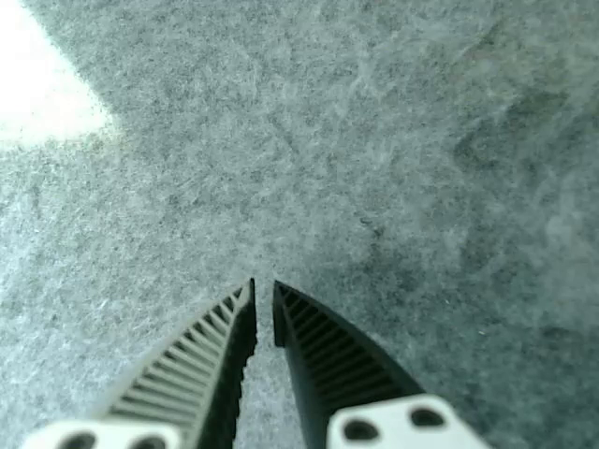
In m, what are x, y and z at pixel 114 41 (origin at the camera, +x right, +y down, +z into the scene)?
(-0.083, -0.083, 0.190)

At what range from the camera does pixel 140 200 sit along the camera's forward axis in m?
0.17

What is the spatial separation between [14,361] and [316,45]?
17.1 centimetres

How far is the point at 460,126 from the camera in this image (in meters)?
0.15

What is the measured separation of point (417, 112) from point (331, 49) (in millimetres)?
43

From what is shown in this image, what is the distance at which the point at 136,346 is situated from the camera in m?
0.15

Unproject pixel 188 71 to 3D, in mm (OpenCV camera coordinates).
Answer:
(-46, -65, 177)

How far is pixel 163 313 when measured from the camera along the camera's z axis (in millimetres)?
155

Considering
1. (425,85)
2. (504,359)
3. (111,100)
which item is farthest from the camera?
(111,100)

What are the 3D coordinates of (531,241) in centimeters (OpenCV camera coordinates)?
(7.3, 0.5, 13.4)

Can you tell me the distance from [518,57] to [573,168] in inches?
1.73

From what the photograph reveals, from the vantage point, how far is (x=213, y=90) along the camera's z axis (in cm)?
17.2

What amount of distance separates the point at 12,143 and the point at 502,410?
0.714 ft

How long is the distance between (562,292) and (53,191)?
0.19m

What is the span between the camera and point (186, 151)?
169 mm

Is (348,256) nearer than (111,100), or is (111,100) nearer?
(348,256)

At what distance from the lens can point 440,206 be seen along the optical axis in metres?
0.14

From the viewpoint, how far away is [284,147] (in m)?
0.16

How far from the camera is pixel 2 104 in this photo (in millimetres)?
195

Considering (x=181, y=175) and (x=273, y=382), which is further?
(x=181, y=175)

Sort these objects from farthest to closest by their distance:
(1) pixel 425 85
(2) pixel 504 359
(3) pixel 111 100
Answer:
(3) pixel 111 100
(1) pixel 425 85
(2) pixel 504 359

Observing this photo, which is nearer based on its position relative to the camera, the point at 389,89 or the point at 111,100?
the point at 389,89

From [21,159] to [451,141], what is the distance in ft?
0.59
